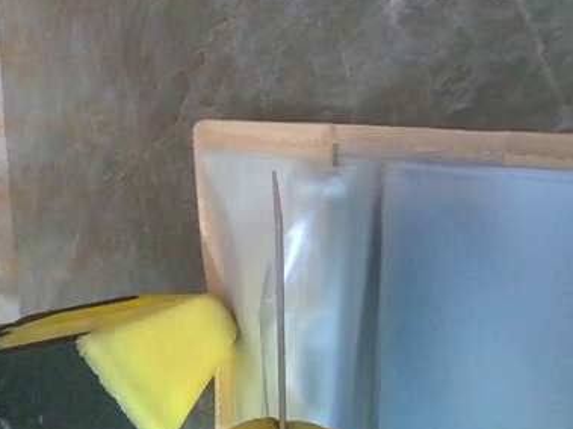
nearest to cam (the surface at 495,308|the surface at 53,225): surface at 495,308
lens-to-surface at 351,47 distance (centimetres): 12.5
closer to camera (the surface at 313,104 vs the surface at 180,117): surface at 313,104
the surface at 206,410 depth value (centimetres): 20.0
